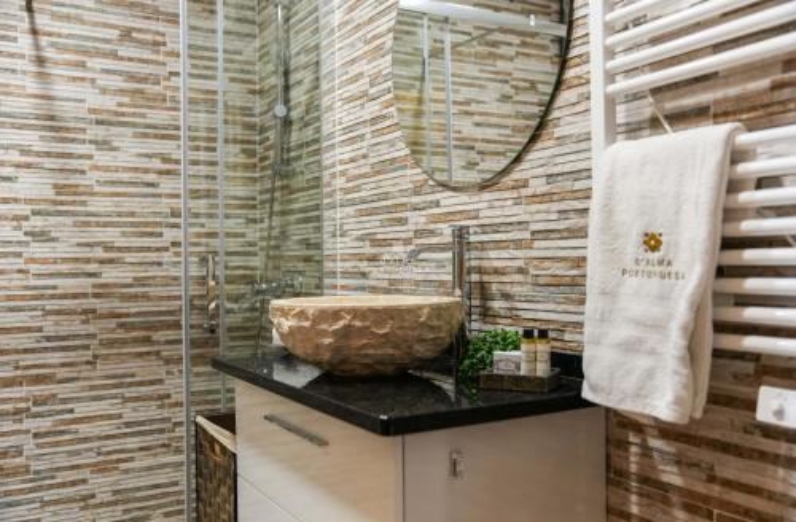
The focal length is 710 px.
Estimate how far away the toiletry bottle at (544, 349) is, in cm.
130.3
